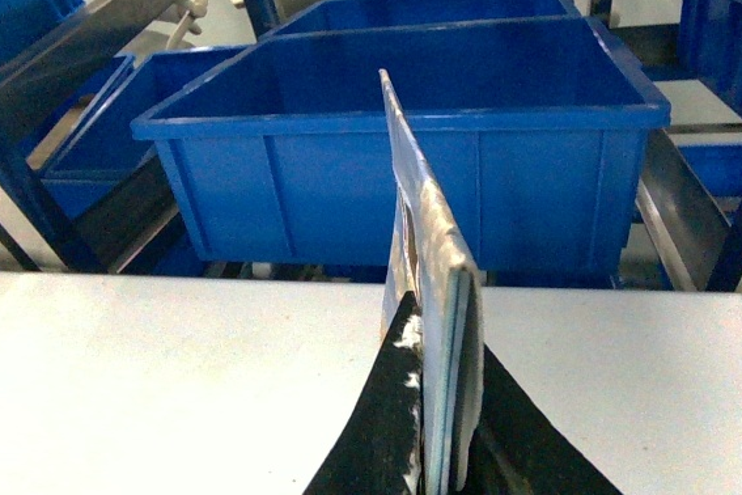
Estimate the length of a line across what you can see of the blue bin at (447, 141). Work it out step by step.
True size ≈ 45.1 cm
Endpoints: (133, 133), (644, 147)
Size in pixels = sqrt((644 - 133)^2 + (147 - 133)^2) = 511 px
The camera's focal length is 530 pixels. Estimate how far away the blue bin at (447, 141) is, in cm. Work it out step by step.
Distance = focal length * true size / size in pixels = 530 * 45.1 / 511 = 46.8 cm
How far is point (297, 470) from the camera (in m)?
0.34
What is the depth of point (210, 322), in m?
0.45
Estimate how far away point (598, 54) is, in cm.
56.8
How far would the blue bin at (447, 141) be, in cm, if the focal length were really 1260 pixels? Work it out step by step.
Distance = focal length * true size / size in pixels = 1260 * 45.1 / 511 = 111.2 cm
